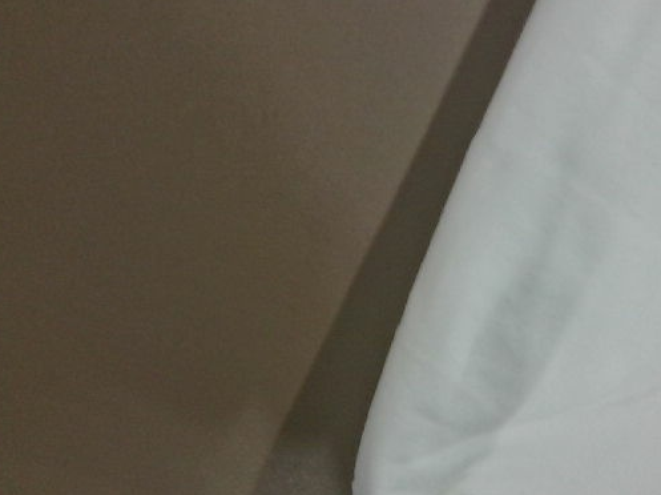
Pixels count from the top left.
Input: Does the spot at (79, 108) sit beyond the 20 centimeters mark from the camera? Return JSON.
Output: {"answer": false}
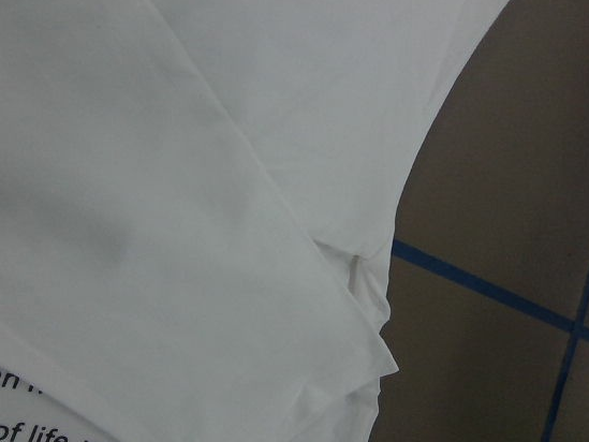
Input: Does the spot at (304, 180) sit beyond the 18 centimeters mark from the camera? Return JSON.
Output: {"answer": true}
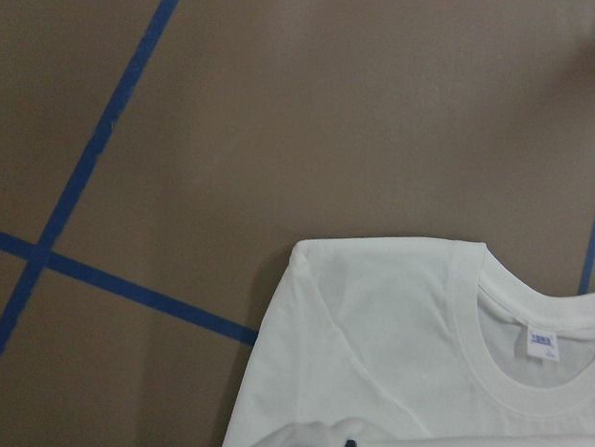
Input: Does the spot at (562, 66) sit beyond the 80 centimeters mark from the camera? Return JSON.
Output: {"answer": false}
